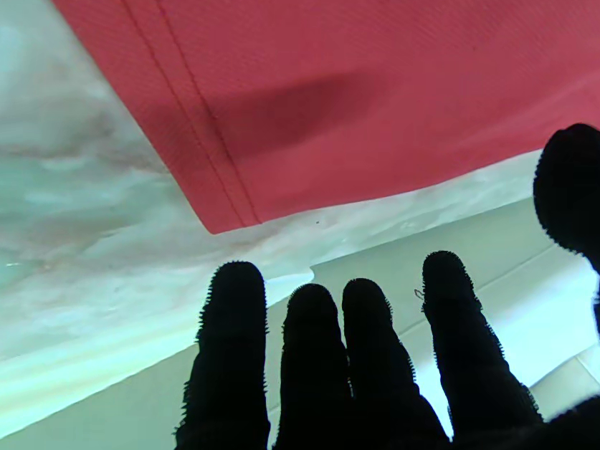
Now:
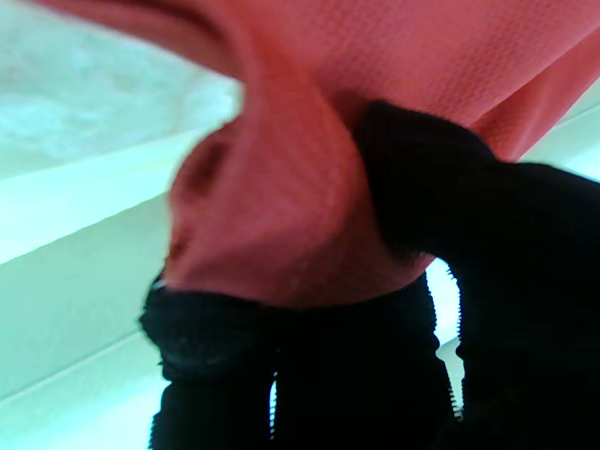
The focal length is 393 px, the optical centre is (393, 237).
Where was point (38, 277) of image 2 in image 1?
[50, 442]
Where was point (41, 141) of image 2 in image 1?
[68, 327]
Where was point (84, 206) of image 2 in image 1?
[94, 373]
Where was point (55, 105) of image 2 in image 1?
[87, 307]
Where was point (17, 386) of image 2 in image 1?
out of view
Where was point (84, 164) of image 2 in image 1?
[98, 337]
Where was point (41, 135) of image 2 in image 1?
[70, 324]
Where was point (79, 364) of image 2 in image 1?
out of view
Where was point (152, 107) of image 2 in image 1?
[161, 296]
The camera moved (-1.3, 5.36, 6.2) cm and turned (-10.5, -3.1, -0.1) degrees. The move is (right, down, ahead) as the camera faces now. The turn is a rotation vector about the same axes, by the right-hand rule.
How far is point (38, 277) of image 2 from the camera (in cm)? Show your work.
Match in image 1: (50, 442)
Lens distortion: too large to triangulate
Depth by eye ≈ 18.4 cm
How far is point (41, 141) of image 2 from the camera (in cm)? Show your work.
Match in image 1: (68, 327)
Lens distortion: small
With the camera's turn undone = (68, 327) rotated by (10.5, 3.1, 0.1) degrees = (109, 251)
Shift in y = 251 - 141 = 110 px
Pixels from centre = 251 - 237 = 14 px
Depth = (focal length · move down - pixels from centre · move ahead) / shift = (393 · 5.36 - 14 · 6.2) / 110 = (2106.48 - 86.8) / 110 = 2019.68 / 110 = 18.4 cm
